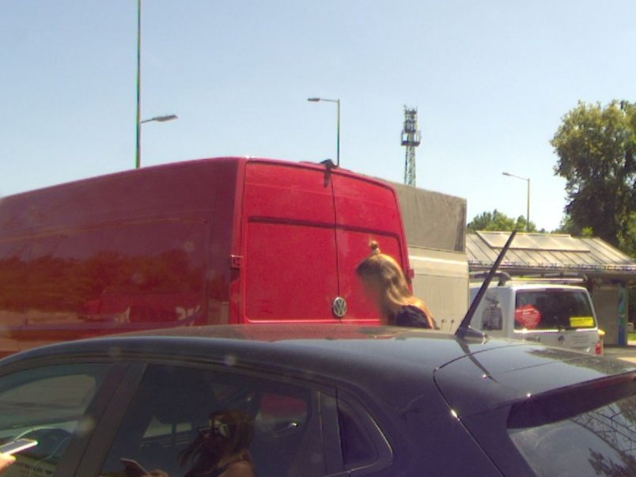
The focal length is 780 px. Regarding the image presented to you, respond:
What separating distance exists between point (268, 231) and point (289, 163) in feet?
1.67

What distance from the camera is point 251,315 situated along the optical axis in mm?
5131

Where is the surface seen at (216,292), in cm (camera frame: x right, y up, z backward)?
(-63, -34, -514)

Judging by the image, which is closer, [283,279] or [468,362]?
[468,362]

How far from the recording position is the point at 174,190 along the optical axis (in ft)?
18.5

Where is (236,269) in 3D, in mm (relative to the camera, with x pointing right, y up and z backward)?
(-498, -195, -5090)

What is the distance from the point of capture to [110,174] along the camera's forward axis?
21.2 ft

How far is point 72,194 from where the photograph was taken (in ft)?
21.9

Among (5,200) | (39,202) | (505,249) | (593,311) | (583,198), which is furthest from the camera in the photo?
(583,198)

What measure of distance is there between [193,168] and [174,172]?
186 mm

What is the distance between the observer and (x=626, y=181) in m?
62.6

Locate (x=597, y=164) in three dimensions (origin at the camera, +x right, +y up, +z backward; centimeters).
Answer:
(2213, 576, -5976)

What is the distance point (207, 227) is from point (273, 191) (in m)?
0.48

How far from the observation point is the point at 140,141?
29322 mm

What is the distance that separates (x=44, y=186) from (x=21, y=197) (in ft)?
1.09

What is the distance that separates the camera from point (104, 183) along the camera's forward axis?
20.9ft

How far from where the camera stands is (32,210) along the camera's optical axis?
713cm

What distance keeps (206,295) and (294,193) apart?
0.90 metres

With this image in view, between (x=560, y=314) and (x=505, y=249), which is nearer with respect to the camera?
(x=560, y=314)

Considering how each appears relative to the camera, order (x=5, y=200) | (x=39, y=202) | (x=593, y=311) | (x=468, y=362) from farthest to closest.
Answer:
(x=593, y=311) > (x=5, y=200) > (x=39, y=202) > (x=468, y=362)

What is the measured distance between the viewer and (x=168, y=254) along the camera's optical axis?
219 inches

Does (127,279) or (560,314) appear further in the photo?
(560,314)

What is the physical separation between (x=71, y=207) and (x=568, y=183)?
64.1 m
